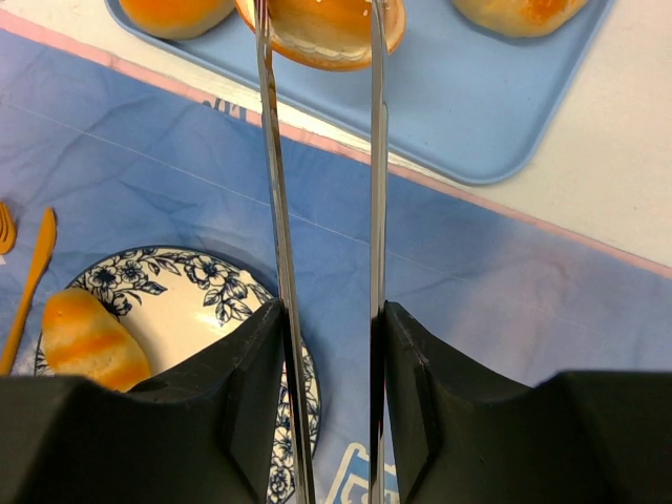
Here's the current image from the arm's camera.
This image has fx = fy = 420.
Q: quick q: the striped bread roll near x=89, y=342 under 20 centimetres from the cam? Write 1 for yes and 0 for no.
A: 0
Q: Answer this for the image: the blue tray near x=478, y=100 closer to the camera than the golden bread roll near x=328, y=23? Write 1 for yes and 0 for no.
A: 0
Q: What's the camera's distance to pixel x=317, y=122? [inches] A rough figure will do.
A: 11 inches.
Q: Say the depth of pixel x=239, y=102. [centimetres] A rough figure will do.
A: 28 centimetres.
